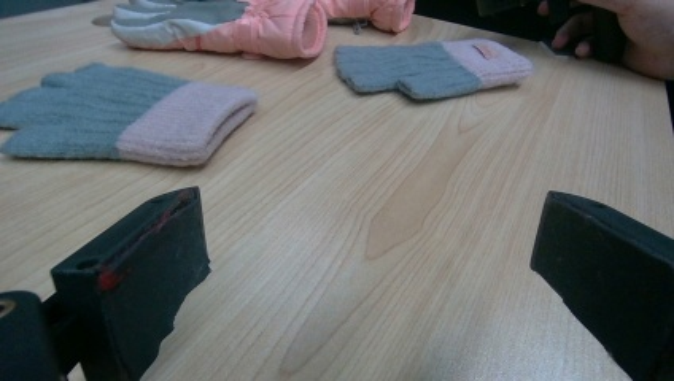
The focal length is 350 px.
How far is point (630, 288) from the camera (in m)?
0.064
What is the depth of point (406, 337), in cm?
12.8
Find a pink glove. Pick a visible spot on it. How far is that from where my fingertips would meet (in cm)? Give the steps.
Where the fingertips would meet: pixel (366, 213), depth ≈ 11.4 cm
Pink glove: pixel (274, 27), depth ≈ 28.4 cm
Ahead = object depth - fingertip depth = 28.4 - 11.4 = 17.0 cm
Right of the fingertips ≈ -6.2 cm
Down from the fingertips ≈ -14.2 cm
Straight-line distance = √(ahead² + right² + down²) = √(17.0² + (-6.2)² + (-14.2)²) = 23.0 cm
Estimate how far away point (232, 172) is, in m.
0.194
